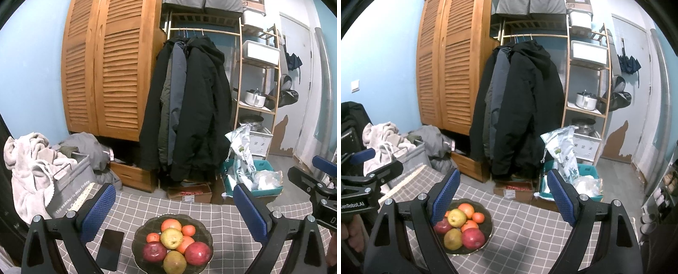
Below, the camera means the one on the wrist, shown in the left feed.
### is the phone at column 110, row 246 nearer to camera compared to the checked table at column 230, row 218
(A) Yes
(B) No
(A) Yes

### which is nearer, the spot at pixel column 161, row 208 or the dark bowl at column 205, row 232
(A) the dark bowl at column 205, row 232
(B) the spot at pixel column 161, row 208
(A) the dark bowl at column 205, row 232

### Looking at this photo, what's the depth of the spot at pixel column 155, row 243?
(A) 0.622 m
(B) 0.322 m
(B) 0.322 m

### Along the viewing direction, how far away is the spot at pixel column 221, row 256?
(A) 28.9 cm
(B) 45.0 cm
(A) 28.9 cm

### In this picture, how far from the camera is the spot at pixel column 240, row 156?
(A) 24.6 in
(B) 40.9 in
(A) 24.6 in

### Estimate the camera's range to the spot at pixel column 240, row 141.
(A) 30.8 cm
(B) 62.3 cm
(B) 62.3 cm

